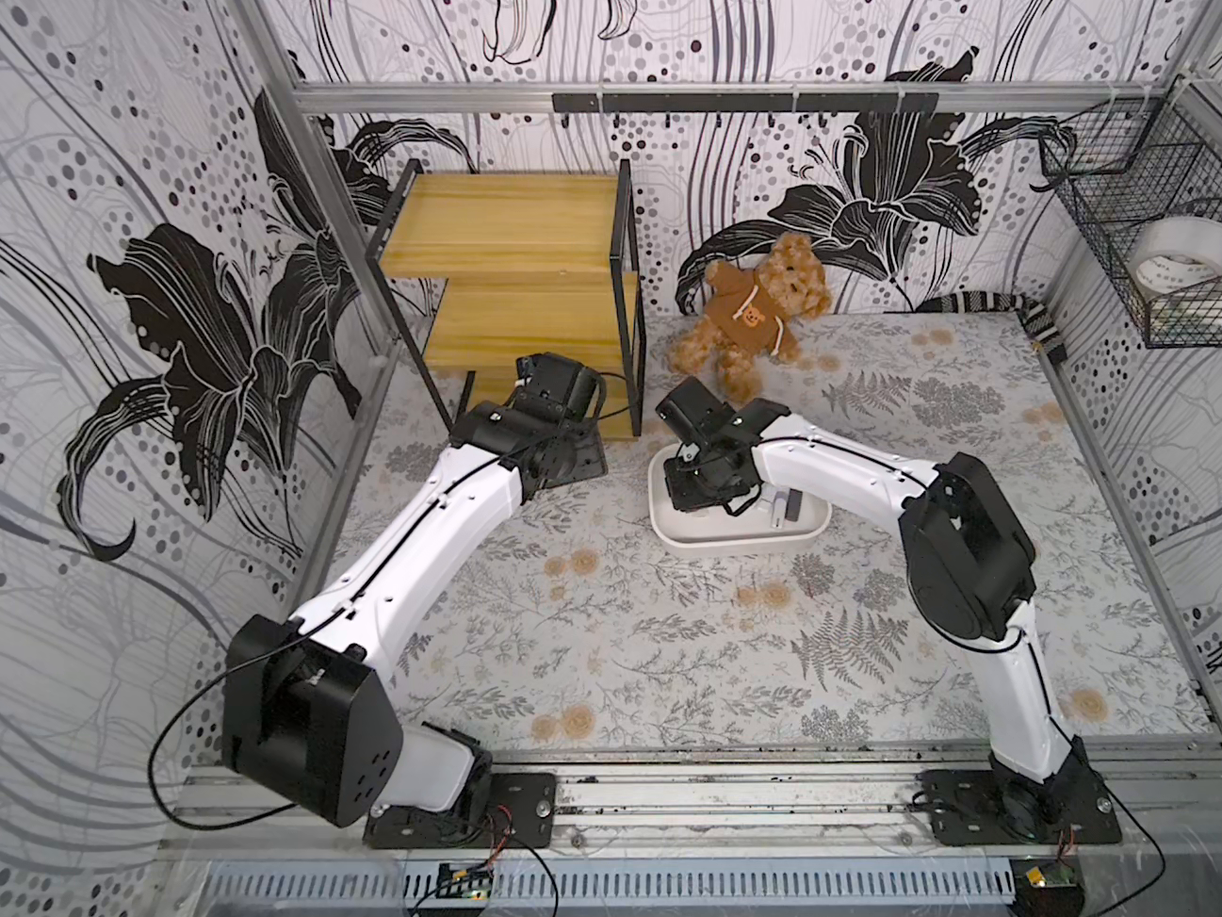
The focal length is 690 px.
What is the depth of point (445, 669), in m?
0.857
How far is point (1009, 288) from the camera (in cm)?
123.2
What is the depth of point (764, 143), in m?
1.023
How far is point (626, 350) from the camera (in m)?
0.910
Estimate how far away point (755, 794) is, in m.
0.769
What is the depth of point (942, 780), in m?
0.765
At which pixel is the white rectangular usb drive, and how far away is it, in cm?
(788, 625), 88.5 cm
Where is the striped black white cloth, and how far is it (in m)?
(1036, 319), 1.231 m
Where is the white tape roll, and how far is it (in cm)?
(1175, 250), 72.9 cm
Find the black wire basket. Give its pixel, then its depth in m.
(1168, 191), 0.917 m
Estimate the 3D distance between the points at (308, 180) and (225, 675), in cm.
80.2
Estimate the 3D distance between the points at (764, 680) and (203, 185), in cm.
87.9
